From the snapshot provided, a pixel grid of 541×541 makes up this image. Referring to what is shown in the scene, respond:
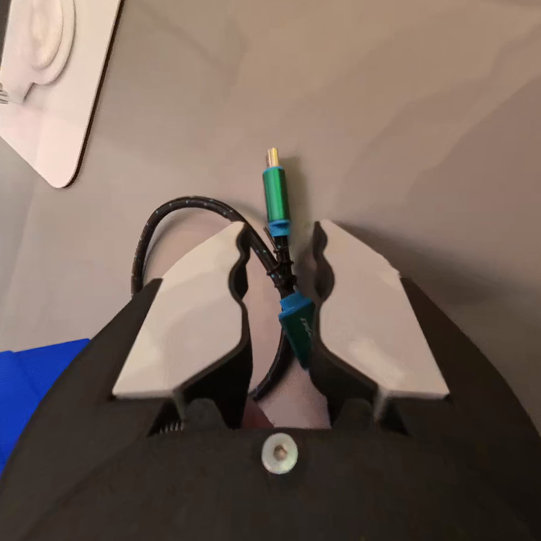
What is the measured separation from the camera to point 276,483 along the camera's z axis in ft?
0.159

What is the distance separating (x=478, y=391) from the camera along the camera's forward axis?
2.46 inches

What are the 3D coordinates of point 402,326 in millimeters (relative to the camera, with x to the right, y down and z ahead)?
(34, 14, 77)

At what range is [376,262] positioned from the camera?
0.098m

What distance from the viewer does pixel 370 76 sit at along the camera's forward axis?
0.406 ft

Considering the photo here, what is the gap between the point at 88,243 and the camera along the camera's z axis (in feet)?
0.819

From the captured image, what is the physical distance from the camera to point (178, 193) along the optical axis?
0.191 metres

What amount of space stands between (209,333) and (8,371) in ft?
0.660

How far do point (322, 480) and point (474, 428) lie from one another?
0.104 feet

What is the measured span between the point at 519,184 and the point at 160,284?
0.427ft

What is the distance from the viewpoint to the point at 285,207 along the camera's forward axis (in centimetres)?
13.4

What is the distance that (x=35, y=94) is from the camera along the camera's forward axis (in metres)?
0.264

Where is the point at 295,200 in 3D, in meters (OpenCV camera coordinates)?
(0.013, -0.037, 0.149)

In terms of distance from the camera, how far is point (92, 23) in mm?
213

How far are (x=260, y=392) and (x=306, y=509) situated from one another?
4.90 inches

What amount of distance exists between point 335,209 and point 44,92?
287 mm

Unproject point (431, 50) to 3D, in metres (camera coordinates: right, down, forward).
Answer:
(0.066, -0.090, 0.110)

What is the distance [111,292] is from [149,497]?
220 millimetres
